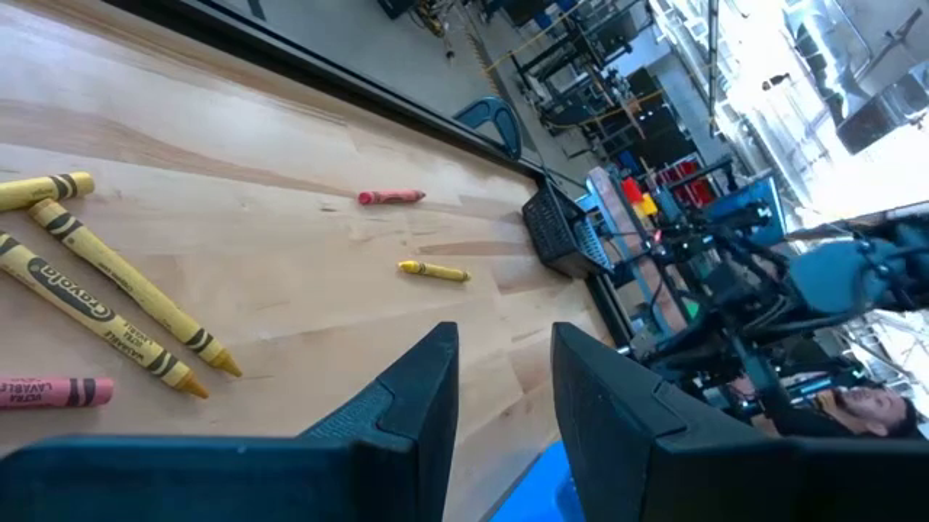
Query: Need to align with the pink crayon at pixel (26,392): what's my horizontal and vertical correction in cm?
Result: left 14.0, down 2.6
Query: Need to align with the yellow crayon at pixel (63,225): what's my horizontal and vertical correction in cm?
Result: left 15.4, up 1.2
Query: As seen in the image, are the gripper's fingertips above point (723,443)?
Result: yes
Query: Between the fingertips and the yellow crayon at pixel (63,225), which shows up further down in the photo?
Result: the fingertips
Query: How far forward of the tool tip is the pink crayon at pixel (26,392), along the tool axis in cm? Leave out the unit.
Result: 1.9
